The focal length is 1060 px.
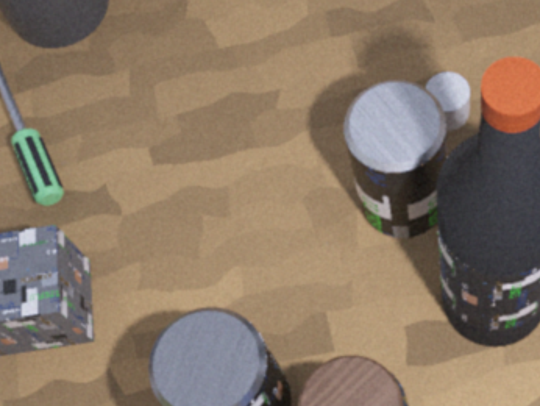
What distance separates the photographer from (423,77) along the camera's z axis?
0.83 meters

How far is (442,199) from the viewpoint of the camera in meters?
0.58

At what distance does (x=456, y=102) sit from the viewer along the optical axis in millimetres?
786

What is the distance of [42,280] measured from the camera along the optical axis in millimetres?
736

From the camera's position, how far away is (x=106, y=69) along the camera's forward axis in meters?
0.88
